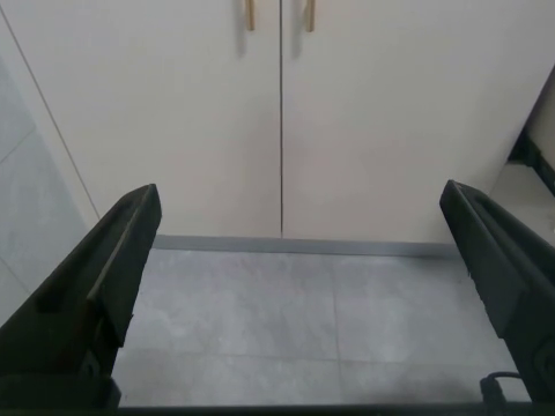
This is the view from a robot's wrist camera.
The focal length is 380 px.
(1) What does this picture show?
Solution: Two dark gripper fingers frame a view of closed white cabinet doors with gold-toned handles above a grey tiled floor.
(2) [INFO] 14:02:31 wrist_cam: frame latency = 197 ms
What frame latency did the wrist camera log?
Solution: The logged frame latency was 197 ms.
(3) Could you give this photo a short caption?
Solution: Gripper facing closed white cabinet doors
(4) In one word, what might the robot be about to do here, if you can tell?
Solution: Unclear
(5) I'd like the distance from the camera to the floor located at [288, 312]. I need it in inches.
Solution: 33 in
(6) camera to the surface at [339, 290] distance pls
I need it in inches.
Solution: 35 in
